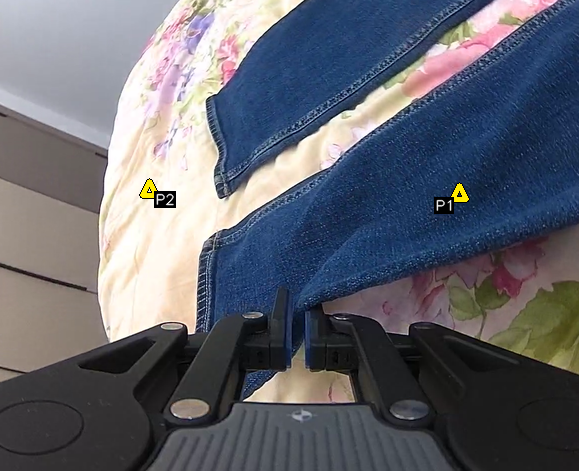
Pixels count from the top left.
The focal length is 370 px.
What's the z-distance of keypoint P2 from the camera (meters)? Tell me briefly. Depth: 0.518 m.
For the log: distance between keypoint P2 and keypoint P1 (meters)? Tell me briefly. ~0.452 m
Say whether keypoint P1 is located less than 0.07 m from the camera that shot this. no
